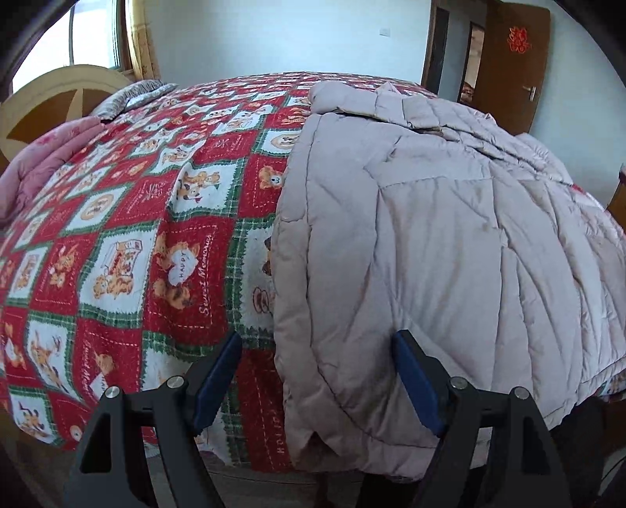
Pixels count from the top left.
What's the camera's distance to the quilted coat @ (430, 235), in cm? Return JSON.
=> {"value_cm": 11.9}
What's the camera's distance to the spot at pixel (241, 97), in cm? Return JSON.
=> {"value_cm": 47.3}
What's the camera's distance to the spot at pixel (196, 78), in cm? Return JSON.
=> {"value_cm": 147.1}
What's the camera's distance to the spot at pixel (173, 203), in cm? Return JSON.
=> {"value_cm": 17.8}
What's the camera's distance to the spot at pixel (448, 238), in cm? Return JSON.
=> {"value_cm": 11.6}
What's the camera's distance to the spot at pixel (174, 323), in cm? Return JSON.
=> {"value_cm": 12.6}
